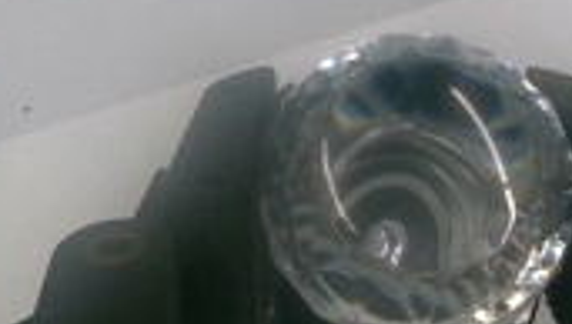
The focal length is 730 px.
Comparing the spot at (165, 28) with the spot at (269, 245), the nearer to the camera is the spot at (269, 245).
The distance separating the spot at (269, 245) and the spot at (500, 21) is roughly 9.0 cm.
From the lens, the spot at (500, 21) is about 14.9 cm away.
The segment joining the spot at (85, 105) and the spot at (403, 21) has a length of 6.7 cm.
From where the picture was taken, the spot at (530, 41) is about 14.8 cm away.
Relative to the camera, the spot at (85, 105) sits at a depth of 14.8 cm.
